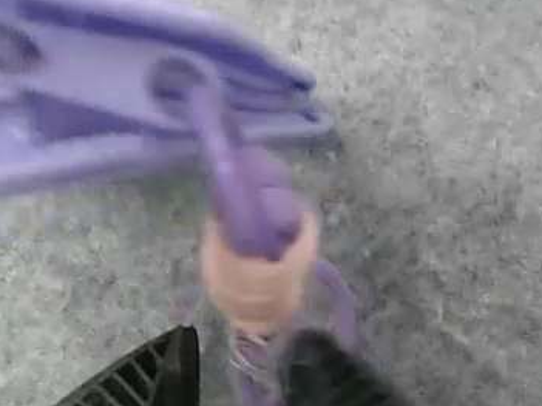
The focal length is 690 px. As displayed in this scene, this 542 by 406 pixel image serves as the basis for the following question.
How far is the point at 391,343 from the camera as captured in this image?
20.6cm

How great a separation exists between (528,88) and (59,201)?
0.571 ft

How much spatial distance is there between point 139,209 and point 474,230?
117mm

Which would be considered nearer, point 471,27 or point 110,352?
point 110,352

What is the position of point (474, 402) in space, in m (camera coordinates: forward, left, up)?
(0.192, -0.056, -0.055)

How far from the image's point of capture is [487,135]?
23.7cm

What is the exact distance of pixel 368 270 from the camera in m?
0.220

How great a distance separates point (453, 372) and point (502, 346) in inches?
0.63

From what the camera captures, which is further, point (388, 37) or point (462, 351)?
point (388, 37)

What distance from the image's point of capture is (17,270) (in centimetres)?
25.0

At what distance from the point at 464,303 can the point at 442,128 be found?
2.57 inches

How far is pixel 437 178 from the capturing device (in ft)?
0.761

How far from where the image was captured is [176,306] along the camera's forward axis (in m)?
0.228

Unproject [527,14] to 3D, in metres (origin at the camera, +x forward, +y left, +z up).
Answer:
(0.260, -0.093, 0.068)

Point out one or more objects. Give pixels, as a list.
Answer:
- slider [190, 81]

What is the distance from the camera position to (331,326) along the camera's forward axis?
0.212m

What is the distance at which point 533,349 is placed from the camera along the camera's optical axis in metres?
0.196
